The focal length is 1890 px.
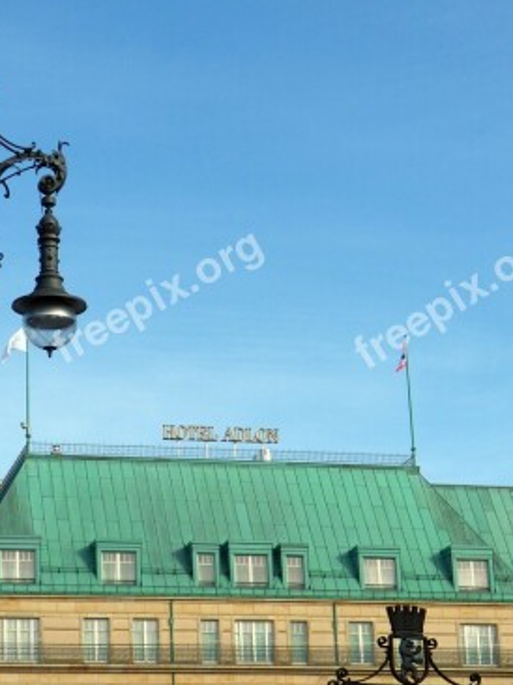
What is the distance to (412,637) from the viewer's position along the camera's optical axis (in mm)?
19182

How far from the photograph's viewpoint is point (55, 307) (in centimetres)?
2291

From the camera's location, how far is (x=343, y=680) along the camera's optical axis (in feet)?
63.1

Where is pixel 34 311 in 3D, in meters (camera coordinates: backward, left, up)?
(-22.90, 2.69, 0.38)

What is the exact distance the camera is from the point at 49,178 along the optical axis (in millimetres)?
25468

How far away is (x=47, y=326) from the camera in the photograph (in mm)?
22983

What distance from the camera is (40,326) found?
23.0 meters

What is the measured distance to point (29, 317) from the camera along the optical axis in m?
22.9

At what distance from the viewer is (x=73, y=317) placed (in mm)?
23025

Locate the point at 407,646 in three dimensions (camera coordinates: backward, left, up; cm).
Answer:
(-1915, -152, -307)

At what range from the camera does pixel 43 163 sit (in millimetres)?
25265
